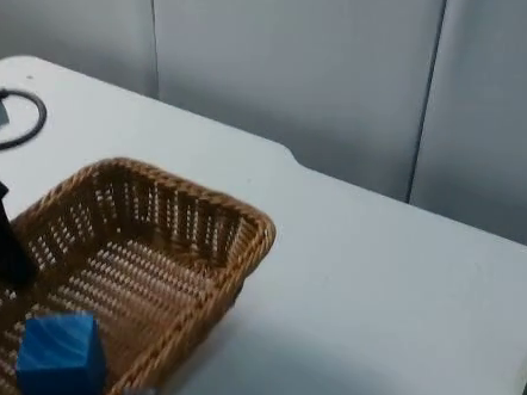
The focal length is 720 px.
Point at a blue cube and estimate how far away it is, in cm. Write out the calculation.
Pixel: (60, 364)
Edge pixels: (15, 369), (103, 362)
Apparent size = √((103 - 15)² + (369 - 362)²) = 88 px
Physical size ≈ 6.6 cm
Distance from the camera = focal length × physical size / apparent size = 720 × 6.6 / 88 = 54.0 cm
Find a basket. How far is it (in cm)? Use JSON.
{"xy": [134, 245], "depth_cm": 68.2}
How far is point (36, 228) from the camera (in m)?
0.614
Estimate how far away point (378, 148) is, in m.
0.863
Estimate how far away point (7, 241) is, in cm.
55.4
